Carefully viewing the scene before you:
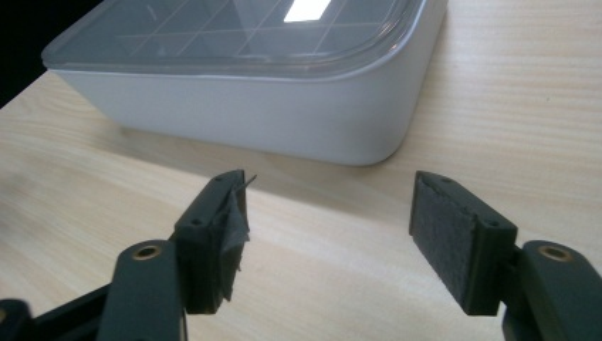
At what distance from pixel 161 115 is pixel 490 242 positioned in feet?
0.811

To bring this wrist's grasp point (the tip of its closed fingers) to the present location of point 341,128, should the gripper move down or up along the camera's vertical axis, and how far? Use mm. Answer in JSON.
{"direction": "up", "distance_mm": 30}

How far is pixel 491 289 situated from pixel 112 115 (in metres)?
0.320

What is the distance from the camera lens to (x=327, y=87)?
154 mm

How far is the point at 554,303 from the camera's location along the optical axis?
53mm

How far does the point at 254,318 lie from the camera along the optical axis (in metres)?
0.170

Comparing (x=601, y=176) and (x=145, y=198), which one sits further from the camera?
(x=145, y=198)

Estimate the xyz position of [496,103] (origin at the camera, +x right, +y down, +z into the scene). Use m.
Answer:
(0.131, -0.045, 0.205)

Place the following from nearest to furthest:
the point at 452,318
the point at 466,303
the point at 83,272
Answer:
the point at 466,303, the point at 452,318, the point at 83,272

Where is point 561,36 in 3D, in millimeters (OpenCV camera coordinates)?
(189, -97, 222)

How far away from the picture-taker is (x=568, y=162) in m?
0.170

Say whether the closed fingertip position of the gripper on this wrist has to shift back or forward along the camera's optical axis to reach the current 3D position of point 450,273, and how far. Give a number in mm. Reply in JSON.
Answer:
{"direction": "back", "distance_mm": 31}

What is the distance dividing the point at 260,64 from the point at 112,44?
19.8 cm

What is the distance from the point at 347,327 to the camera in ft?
0.508

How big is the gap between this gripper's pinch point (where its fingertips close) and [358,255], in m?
0.078

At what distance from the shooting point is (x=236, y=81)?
17.6cm

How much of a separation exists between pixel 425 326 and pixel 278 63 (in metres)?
0.146

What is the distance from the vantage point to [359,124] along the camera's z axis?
171 millimetres

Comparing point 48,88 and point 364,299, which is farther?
point 48,88

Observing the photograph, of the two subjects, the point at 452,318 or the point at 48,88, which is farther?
the point at 48,88

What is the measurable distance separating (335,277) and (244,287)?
5.4 centimetres

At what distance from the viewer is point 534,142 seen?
0.598 ft

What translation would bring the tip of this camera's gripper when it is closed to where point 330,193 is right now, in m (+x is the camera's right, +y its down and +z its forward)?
(0.011, 0.009, 0.090)

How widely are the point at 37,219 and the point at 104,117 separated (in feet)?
0.403

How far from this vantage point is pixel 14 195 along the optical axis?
30.1 cm

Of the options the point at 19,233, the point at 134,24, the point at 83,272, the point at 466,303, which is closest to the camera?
the point at 466,303

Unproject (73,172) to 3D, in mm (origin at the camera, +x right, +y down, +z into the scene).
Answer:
(-219, 2, 295)
